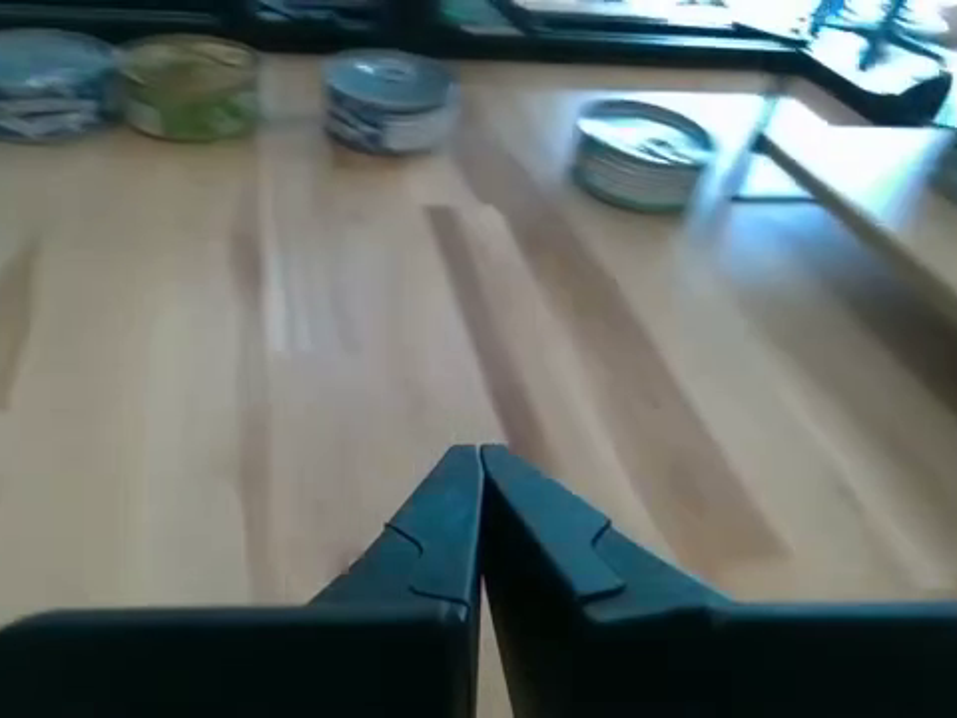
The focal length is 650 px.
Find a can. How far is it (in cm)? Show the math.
Pixel: (188, 72)
Edges: (126, 87), (256, 87)
Apparent size = 256 - 126 = 130 px
True size: about 7.3 cm
Distance = focal length * true size / apparent size = 650 * 7.3 / 130 = 36.5 cm
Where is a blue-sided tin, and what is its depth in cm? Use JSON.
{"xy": [34, 76], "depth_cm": 35.5}
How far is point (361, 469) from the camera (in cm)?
23.4
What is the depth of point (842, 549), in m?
0.234
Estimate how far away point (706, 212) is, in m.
0.400
